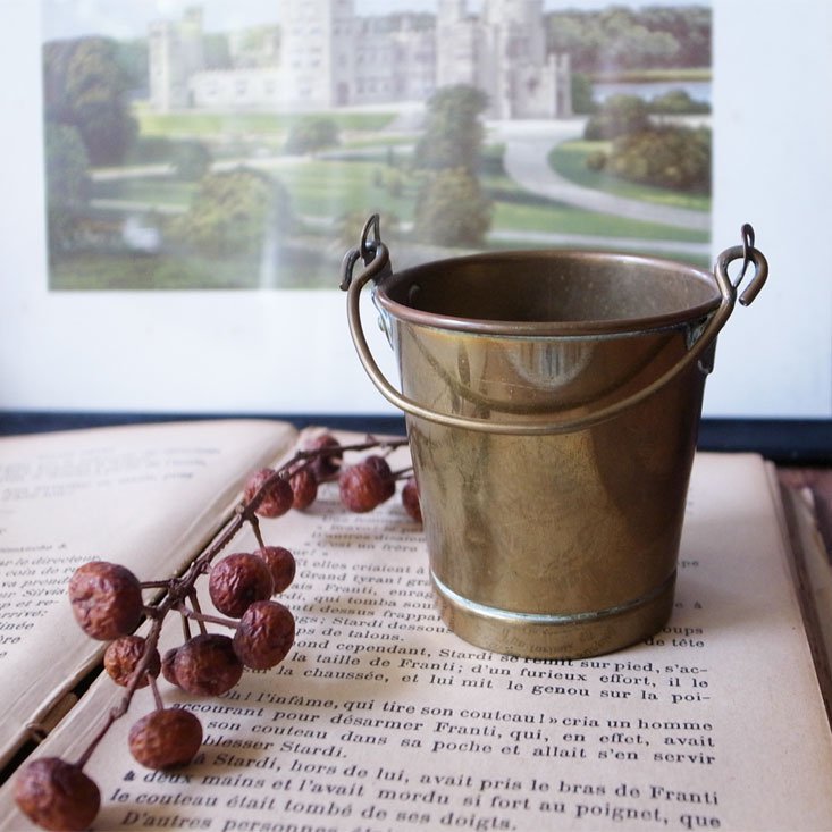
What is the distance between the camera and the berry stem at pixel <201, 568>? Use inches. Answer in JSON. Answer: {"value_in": 12.3}
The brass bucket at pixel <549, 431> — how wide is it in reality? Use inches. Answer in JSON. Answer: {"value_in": 2.0}
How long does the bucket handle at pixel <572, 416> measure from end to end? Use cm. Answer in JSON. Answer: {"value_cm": 6.9}
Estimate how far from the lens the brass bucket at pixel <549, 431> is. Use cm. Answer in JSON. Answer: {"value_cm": 28.5}
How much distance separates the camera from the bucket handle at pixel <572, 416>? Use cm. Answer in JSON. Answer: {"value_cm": 28.9}
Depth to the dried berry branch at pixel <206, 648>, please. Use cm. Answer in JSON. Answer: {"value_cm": 29.1}
